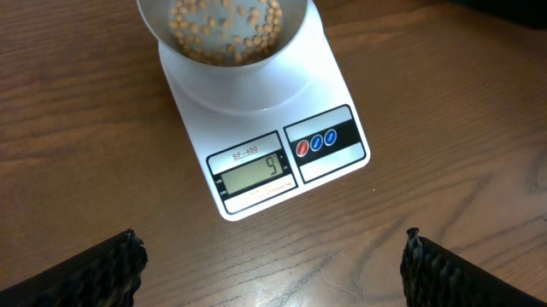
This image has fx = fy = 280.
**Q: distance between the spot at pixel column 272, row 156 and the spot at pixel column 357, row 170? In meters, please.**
0.092 meters

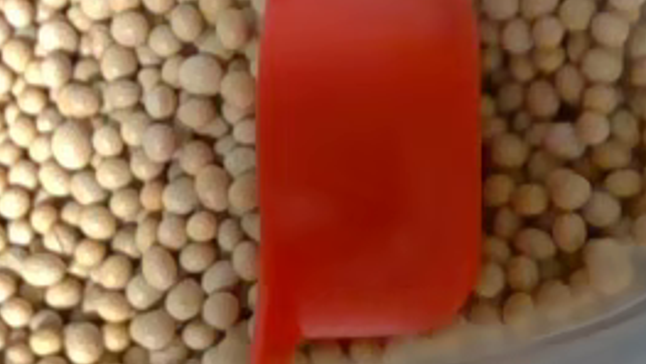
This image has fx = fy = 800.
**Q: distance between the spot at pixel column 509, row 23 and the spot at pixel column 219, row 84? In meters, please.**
0.054 meters

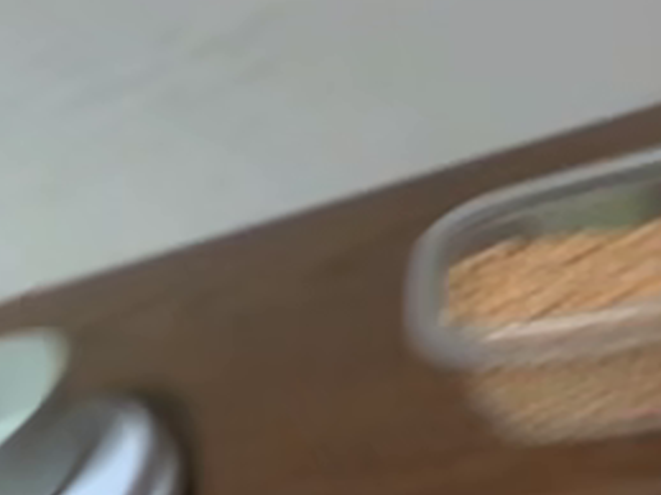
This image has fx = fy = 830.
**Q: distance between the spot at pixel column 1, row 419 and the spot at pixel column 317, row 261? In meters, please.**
0.233 meters

